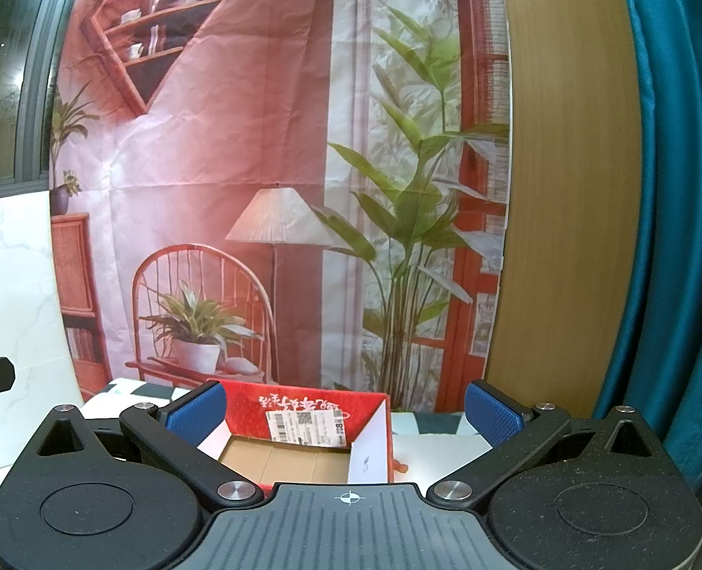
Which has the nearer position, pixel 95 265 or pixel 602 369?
pixel 602 369

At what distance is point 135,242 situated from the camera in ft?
2.749

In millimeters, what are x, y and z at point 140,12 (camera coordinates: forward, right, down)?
(679, -578, -765)

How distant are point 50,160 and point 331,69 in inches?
35.14

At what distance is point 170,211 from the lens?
81.0cm

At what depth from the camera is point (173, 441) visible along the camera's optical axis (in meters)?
0.069

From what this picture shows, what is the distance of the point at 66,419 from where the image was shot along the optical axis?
72 mm

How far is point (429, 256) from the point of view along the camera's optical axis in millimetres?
782

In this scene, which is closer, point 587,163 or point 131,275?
point 587,163

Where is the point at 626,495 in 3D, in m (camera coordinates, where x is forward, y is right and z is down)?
(0.044, 0.050, 0.037)

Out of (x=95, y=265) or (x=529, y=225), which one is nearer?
(x=529, y=225)

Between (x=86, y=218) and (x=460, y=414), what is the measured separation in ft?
3.605

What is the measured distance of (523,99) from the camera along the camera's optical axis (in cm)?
66.3

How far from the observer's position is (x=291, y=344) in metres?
0.865

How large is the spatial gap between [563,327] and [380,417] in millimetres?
494

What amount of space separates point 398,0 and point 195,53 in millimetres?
493

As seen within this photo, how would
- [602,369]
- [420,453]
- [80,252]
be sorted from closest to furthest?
[420,453]
[602,369]
[80,252]

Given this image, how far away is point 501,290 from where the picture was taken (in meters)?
0.779

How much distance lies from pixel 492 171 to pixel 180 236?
734 millimetres

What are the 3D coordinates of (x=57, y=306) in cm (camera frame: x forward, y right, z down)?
(103.7, -108.3, 7.1)

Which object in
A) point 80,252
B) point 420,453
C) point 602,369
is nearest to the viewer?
point 420,453

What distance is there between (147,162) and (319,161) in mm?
442

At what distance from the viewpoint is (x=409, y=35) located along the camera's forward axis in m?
0.664
